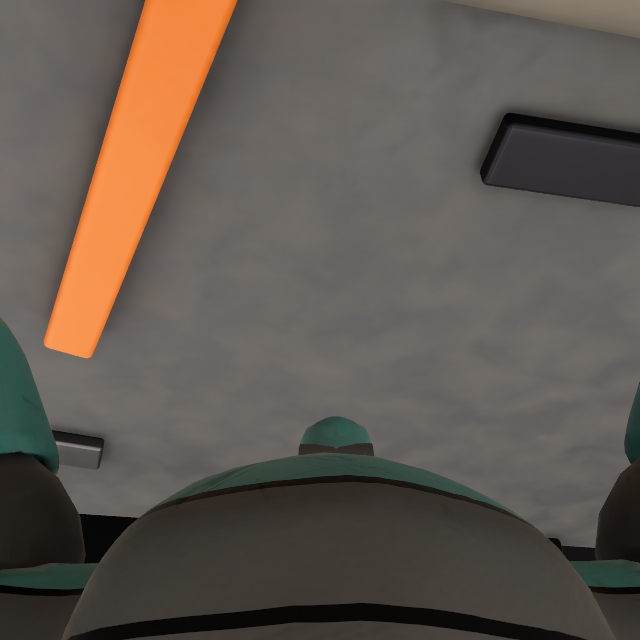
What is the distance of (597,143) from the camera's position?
0.277 m

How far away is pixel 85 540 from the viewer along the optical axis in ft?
4.041

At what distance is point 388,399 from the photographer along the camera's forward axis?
18.08 inches

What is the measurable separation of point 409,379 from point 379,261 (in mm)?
122

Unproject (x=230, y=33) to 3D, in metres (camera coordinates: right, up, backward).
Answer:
(-0.037, 0.118, -0.251)

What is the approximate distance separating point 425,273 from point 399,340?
0.064 m

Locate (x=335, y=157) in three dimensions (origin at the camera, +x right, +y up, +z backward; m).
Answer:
(0.008, 0.079, -0.296)

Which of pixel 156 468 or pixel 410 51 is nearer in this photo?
pixel 410 51

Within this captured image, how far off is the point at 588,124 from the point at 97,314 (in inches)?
10.92

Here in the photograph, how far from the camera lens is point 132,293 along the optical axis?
0.370 metres

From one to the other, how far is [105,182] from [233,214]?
0.068 m

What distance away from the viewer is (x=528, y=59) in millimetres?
259

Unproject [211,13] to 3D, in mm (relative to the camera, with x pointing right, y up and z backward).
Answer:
(-40, 113, -223)

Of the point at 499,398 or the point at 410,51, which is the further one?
the point at 499,398

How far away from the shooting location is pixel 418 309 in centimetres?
38.1

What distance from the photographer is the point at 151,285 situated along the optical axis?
14.36 inches

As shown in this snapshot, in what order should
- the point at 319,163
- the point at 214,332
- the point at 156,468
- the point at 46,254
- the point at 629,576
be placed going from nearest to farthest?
the point at 629,576, the point at 319,163, the point at 46,254, the point at 214,332, the point at 156,468

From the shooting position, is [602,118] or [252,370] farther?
[252,370]

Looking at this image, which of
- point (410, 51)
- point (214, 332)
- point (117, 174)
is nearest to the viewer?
point (410, 51)

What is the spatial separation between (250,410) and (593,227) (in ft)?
0.901

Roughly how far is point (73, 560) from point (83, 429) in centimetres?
46.7

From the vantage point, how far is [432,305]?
0.378 m

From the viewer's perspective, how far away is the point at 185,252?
344 mm
